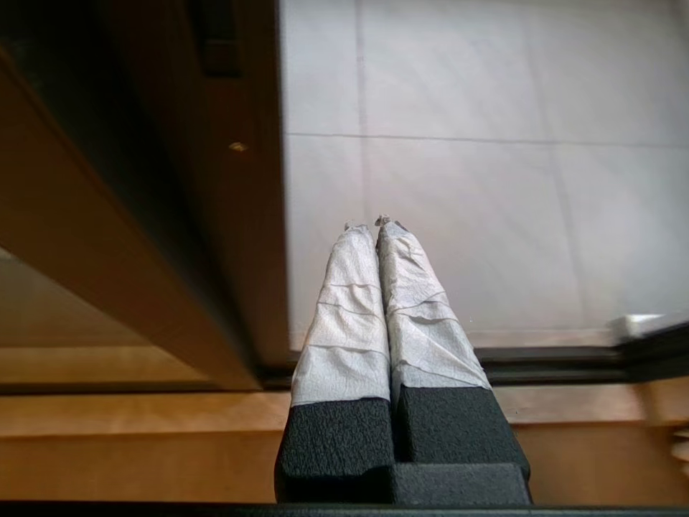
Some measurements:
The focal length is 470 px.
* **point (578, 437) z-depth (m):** 1.19
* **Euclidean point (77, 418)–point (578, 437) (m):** 1.23
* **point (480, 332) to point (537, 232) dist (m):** 0.37
